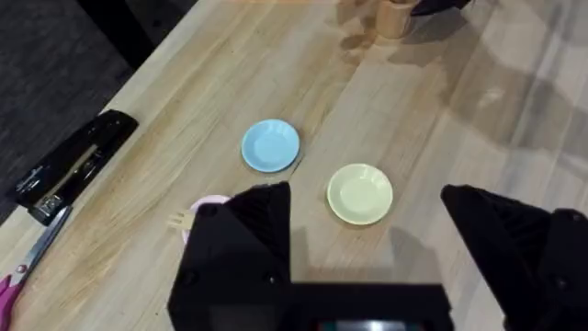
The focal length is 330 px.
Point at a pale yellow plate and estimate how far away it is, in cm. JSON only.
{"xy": [361, 193], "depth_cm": 42.0}
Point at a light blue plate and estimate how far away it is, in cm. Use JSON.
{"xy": [270, 146], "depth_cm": 45.9}
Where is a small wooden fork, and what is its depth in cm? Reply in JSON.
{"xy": [178, 219], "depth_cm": 43.6}
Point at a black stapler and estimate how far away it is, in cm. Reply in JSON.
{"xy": [78, 165], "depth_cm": 45.4}
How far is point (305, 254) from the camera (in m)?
0.402
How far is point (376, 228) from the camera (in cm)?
40.5
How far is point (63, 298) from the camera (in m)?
0.412
